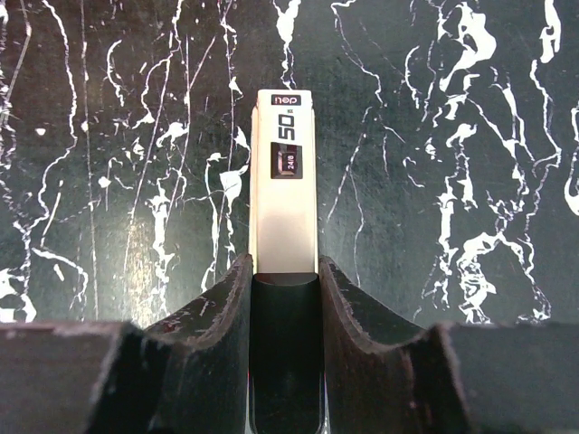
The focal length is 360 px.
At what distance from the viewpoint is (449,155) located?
0.238 m

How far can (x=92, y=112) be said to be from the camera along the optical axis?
22.0 centimetres

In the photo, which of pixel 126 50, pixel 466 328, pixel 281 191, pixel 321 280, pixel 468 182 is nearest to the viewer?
pixel 466 328

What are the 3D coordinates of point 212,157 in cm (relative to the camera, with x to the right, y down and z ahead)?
(-5.2, -4.0, 22.7)

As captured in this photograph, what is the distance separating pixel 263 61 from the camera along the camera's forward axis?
0.740 feet

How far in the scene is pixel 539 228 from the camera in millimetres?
246

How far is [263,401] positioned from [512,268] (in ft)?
0.672

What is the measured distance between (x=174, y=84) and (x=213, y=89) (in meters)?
0.025

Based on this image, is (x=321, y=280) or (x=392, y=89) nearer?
(x=321, y=280)

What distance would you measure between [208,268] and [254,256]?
99 millimetres

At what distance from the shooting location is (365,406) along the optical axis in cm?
6.2

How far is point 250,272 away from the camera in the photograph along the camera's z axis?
0.414ft

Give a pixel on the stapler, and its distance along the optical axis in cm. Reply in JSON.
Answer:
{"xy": [284, 181], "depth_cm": 14.9}

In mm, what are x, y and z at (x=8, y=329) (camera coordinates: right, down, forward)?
(-28, 11, 34)

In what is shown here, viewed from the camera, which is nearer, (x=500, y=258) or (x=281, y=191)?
(x=281, y=191)

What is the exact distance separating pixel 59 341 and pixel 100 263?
0.219 m

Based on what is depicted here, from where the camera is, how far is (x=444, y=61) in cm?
23.4

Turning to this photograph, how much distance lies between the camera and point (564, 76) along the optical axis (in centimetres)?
24.0
